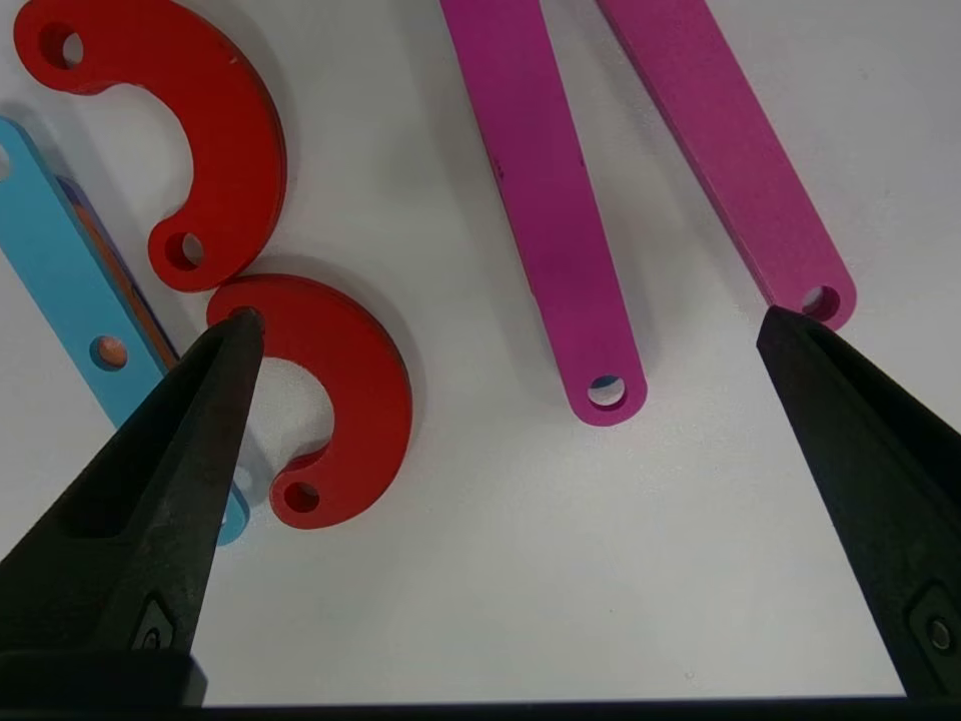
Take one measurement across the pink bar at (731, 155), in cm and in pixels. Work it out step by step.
True size ≈ 1.9 cm
Endpoints: (697, 176), (775, 131)
Size in the image = √((775 − 697)² + (176 − 131)²) = 90 px
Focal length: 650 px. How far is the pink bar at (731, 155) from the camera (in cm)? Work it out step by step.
Depth = focal length × true size ÷ size in the image = 650 × 1.9 ÷ 90 = 13.7 cm
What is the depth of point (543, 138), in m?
0.141
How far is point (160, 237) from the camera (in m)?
0.154
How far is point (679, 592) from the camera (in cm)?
18.9
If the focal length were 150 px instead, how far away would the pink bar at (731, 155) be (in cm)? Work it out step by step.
Depth = focal length × true size ÷ size in the image = 150 × 1.9 ÷ 90 = 3.2 cm
